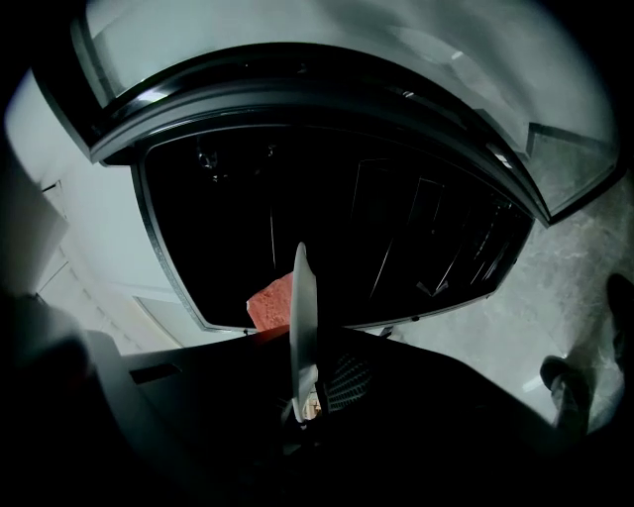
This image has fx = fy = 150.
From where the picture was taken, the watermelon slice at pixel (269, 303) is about 0.138 metres away.
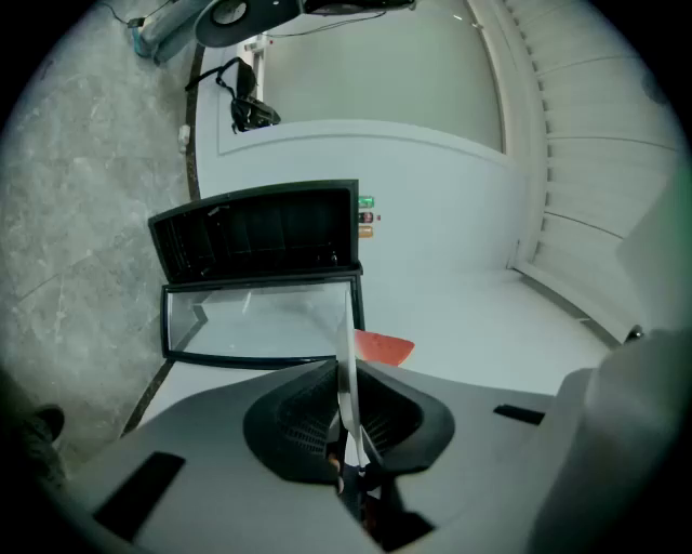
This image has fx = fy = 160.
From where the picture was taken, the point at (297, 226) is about 0.903 metres away.
